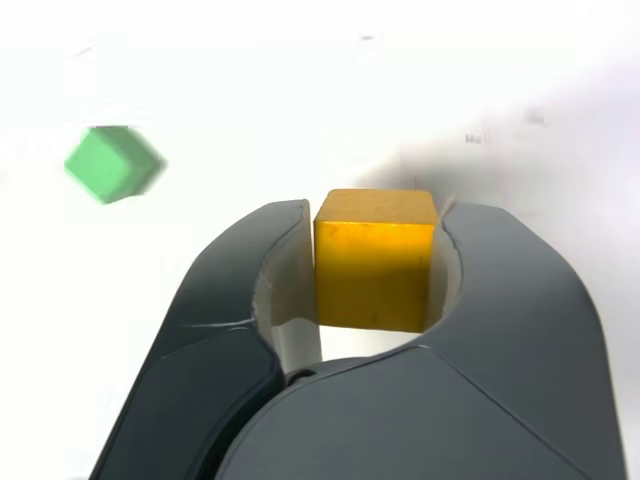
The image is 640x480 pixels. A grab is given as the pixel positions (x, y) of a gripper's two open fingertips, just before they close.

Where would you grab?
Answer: [[79, 126], [173, 192]]

